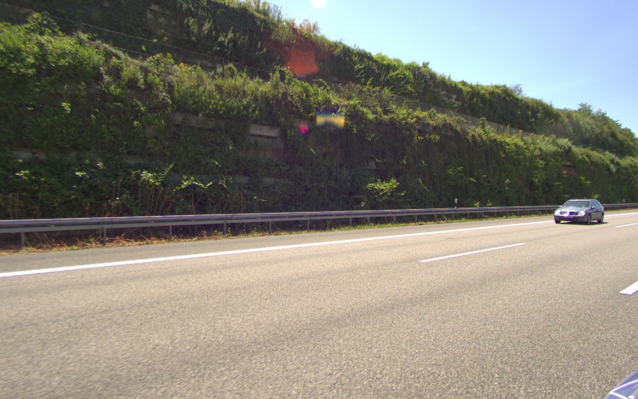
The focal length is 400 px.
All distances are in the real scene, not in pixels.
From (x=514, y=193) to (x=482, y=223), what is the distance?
58.6ft

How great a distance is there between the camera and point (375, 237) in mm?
14028

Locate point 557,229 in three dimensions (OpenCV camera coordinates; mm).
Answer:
(10309, 1256, 17619)

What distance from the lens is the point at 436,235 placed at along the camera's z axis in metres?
14.5

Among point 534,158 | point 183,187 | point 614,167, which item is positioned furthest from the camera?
point 614,167

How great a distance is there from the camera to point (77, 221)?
10761 millimetres

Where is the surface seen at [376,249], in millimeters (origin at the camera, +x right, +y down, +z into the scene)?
(1554, 1293, 10855)

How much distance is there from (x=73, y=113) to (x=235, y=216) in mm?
6626

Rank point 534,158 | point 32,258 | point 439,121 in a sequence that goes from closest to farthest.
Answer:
point 32,258, point 439,121, point 534,158

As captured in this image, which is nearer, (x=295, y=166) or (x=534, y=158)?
(x=295, y=166)

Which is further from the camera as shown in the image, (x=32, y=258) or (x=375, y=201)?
(x=375, y=201)

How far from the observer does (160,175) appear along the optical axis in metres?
14.6

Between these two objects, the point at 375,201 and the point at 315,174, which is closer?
the point at 315,174

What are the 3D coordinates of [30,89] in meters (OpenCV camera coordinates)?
(-9.55, -3.49, 12.74)

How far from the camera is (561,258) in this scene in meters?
9.55

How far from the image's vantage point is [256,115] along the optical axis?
18.7 m

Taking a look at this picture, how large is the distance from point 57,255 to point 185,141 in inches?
310

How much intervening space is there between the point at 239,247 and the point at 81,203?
641 cm

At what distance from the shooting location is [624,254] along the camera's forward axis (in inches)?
407

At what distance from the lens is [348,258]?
364 inches

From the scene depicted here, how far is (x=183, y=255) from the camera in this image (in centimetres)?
982

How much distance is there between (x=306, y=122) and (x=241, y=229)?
752cm

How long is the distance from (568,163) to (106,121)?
179 ft
